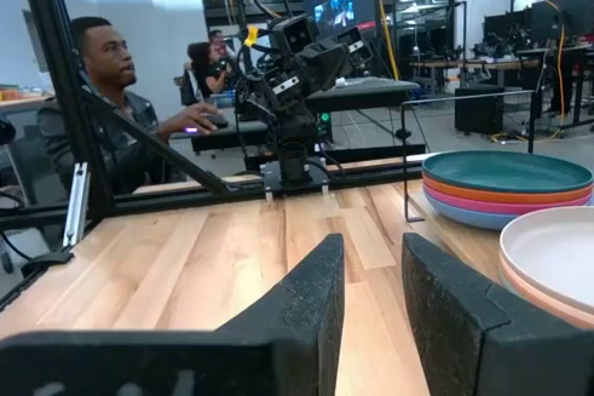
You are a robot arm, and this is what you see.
Input: Is the blue plate at x=480, y=219 leftward or rightward of the gripper?
(A) left (B) right
Output: B
Input: In the direction the gripper is pointing, how far off is the blue plate at x=480, y=219?
(A) 148 mm (B) 288 mm (C) 558 mm (D) 1083 mm
Output: B
